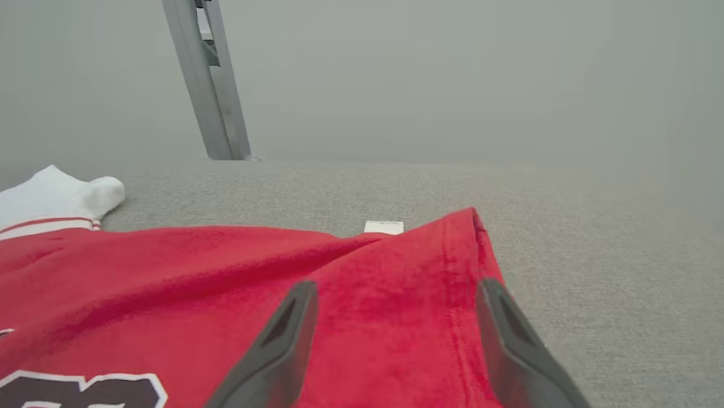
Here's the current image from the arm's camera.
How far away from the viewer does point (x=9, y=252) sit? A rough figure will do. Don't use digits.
two hundred seventeen millimetres
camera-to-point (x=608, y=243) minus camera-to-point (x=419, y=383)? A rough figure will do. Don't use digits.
ninety-five millimetres
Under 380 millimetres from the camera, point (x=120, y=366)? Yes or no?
yes
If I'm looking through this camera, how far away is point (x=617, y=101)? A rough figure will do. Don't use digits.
five hundred eighty-seven millimetres
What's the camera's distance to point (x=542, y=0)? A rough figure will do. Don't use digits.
five hundred forty-two millimetres
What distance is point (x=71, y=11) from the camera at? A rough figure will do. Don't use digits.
six hundred two millimetres
